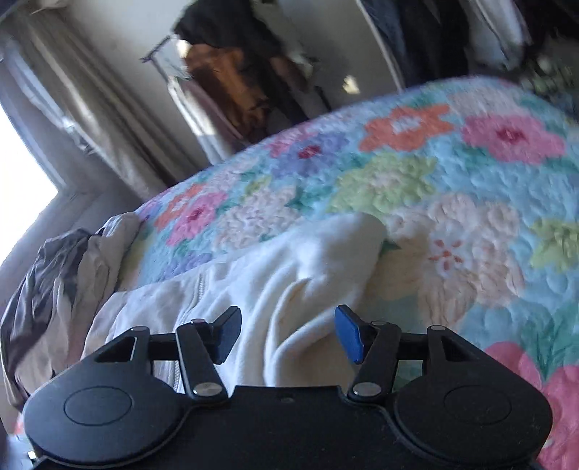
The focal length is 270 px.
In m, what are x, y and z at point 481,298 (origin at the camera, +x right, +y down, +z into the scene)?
(0.142, 0.035, 0.159)

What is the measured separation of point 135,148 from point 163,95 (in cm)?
33.1

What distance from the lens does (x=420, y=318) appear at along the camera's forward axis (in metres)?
0.179

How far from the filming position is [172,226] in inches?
23.31

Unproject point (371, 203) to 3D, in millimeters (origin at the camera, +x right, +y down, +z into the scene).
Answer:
(96, -56, 299)

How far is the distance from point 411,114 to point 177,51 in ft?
3.075

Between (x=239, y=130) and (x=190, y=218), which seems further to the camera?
(x=239, y=130)

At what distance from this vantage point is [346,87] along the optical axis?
1019mm

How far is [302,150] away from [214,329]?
473 millimetres

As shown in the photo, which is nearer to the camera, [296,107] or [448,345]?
[448,345]

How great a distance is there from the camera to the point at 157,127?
4.201 feet

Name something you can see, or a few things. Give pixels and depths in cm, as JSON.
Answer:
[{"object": "flowered quilted bed", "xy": [452, 188], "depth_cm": 24.4}]

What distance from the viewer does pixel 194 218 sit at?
53.2 centimetres

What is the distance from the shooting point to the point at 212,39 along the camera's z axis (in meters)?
0.675

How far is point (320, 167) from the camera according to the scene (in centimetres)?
42.8

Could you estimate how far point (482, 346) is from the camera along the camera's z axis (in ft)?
0.452

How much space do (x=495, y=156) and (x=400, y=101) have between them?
0.319 meters

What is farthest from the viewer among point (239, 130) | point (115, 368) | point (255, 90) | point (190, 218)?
point (239, 130)
